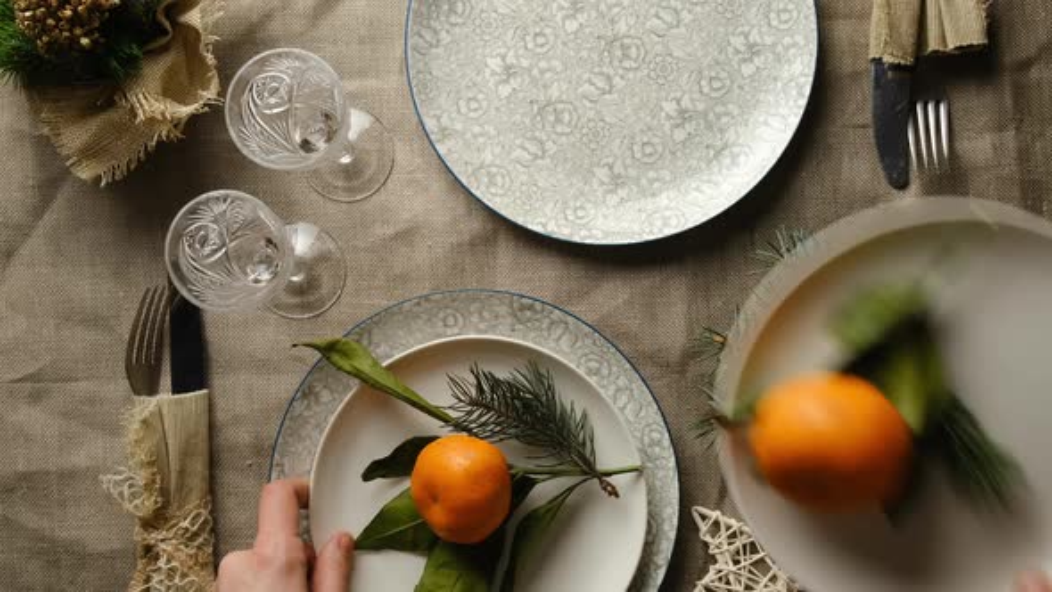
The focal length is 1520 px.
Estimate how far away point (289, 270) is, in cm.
98.5
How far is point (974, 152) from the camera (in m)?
0.99
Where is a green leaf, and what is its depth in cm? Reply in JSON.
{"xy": [373, 373], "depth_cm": 95.3}
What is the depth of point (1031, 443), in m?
0.67
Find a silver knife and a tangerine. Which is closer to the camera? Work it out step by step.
Silver knife: pixel (892, 120), depth: about 97.8 cm
Tangerine: pixel (831, 443), depth: about 63.5 cm
Compare the depths: 63.5 < 97.8
Closer: tangerine
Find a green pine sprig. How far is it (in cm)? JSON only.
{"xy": [528, 419], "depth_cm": 95.6}
